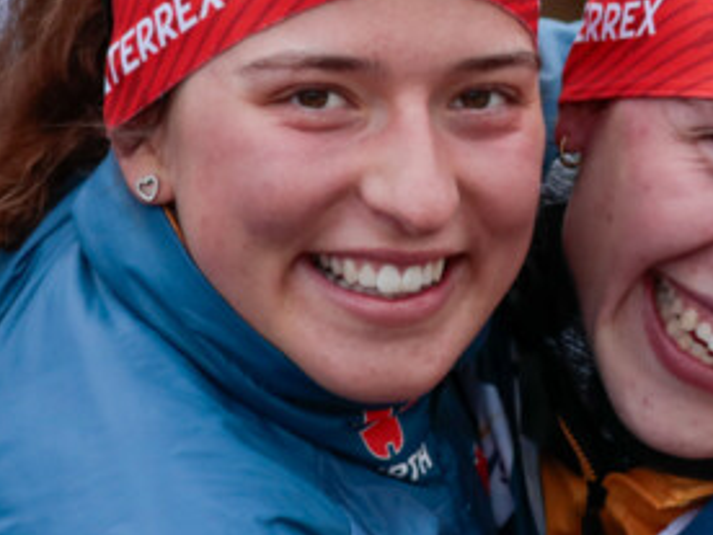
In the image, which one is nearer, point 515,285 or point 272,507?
point 272,507

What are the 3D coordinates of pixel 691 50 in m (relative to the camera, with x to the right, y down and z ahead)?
(0.38, -0.25, 2.18)

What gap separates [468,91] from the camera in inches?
80.8

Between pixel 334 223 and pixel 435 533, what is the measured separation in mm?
360

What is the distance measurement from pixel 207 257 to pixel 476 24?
37 centimetres

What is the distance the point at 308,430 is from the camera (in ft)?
6.61

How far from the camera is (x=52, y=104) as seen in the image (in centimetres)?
250

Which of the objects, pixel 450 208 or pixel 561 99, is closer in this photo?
pixel 450 208

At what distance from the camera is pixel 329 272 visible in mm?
2046

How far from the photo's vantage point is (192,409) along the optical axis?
1.93 m

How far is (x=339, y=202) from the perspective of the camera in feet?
6.57

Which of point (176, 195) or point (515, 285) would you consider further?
point (515, 285)

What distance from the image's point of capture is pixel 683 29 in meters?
2.19

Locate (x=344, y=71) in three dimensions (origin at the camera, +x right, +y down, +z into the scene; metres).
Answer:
(-0.01, -0.20, 1.98)

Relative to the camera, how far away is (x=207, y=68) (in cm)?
204

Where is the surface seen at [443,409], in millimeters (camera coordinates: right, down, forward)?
(102, 168, 2286)

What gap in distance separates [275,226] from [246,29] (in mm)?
204

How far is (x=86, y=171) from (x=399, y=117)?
66cm

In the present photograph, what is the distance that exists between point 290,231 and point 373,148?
12cm

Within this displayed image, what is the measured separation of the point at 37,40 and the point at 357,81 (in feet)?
2.09

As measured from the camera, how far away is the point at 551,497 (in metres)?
2.43
